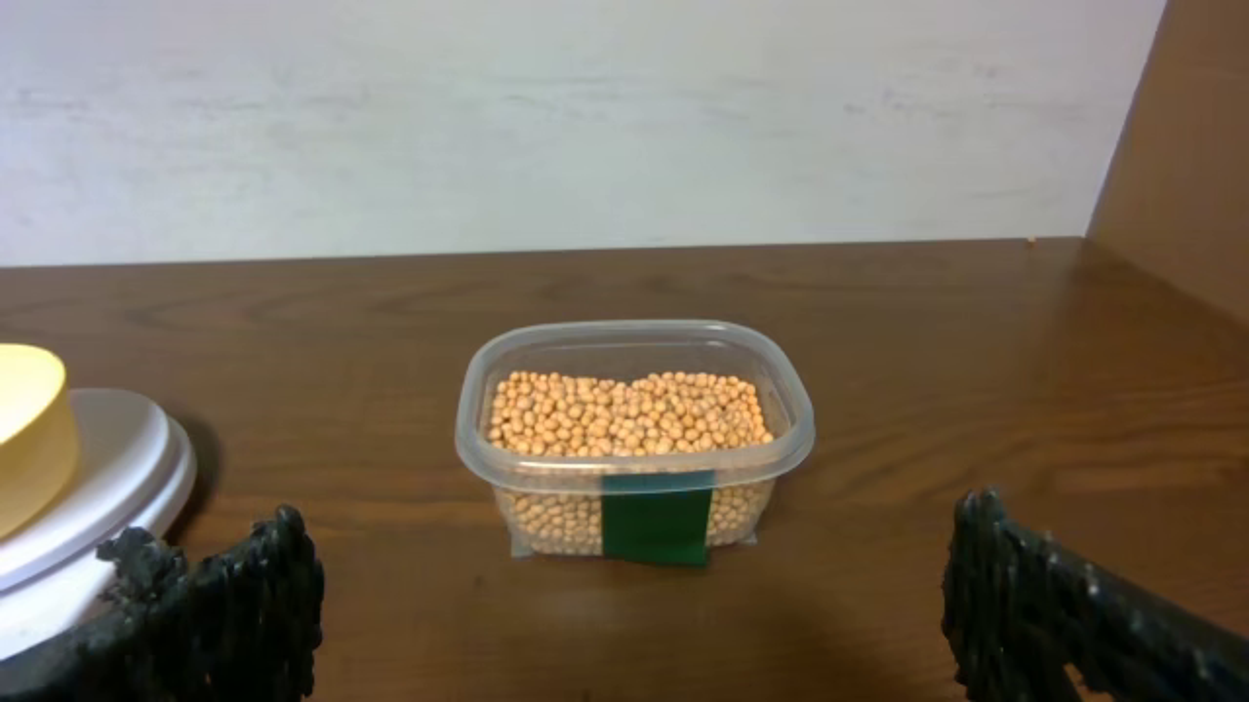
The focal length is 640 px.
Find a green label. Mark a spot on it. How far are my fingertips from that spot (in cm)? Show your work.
Where the fingertips would meet: pixel (617, 580), depth ≈ 9.5 cm
Green label: pixel (652, 519), depth ≈ 27.5 cm
Forward = object depth - fingertip depth = 27.5 - 9.5 = 18.0 cm
Right of the fingertips ≈ 1.5 cm
Down from the fingertips ≈ 4.0 cm
Distance = √(forward² + right² + down²) = √(18.0² + 1.5² + 4.0²) = 18.5 cm
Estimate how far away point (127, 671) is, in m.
0.064
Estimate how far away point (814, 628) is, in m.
0.269
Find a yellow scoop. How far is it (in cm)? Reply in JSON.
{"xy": [36, 418], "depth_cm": 25.5}
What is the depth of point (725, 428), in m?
0.304
